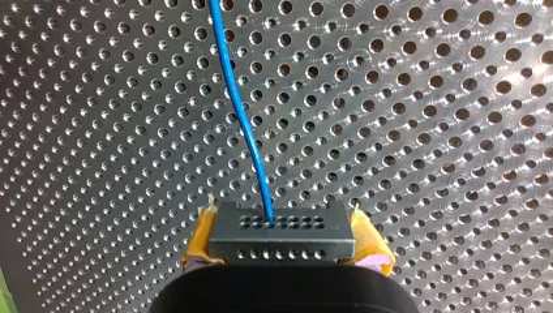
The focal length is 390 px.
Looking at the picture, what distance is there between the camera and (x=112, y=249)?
402 mm

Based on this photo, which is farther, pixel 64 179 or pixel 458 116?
pixel 64 179

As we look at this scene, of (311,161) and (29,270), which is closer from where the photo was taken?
(311,161)

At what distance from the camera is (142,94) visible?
310mm

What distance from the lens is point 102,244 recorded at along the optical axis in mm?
402

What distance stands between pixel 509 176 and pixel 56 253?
437mm

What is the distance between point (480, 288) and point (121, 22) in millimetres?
346

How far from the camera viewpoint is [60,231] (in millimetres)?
409

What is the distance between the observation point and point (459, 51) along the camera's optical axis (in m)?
0.243

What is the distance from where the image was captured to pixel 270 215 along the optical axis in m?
0.116

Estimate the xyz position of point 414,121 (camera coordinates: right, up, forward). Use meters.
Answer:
(0.094, 0.032, 0.273)

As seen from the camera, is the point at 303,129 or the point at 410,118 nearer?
the point at 410,118

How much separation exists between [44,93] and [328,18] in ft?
0.798

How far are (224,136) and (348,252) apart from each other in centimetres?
21.5

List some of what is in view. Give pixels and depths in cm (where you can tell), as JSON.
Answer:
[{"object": "black connector", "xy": [281, 226], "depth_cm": 11.5}, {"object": "blue cable", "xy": [240, 111]}]

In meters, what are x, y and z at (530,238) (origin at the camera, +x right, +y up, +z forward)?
(0.187, -0.052, 0.293)

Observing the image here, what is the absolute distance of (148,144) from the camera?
1.084 feet

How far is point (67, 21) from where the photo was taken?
0.296 m
